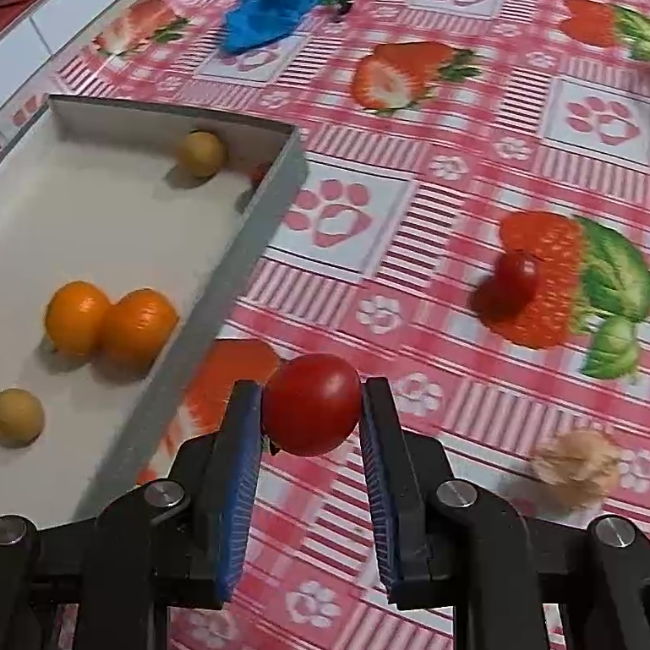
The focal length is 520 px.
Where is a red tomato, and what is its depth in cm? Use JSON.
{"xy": [313, 397], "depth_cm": 11.1}
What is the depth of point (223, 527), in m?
0.07
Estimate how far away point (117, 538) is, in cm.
6.7
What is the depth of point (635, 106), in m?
0.27
